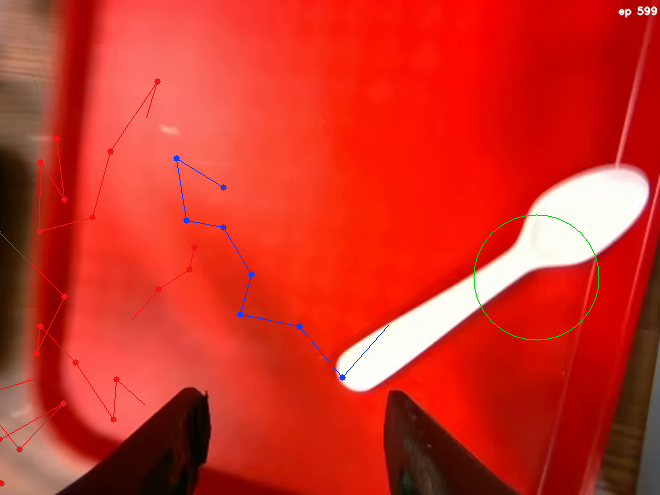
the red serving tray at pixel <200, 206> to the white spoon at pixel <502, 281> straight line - 0.16 metres.
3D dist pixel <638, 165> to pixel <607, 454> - 0.13 metres.
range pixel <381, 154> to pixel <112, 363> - 0.20 metres.
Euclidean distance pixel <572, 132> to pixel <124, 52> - 0.24 metres.
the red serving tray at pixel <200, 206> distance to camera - 0.24 metres.
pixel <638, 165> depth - 0.21 metres.
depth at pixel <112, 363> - 0.25 metres.
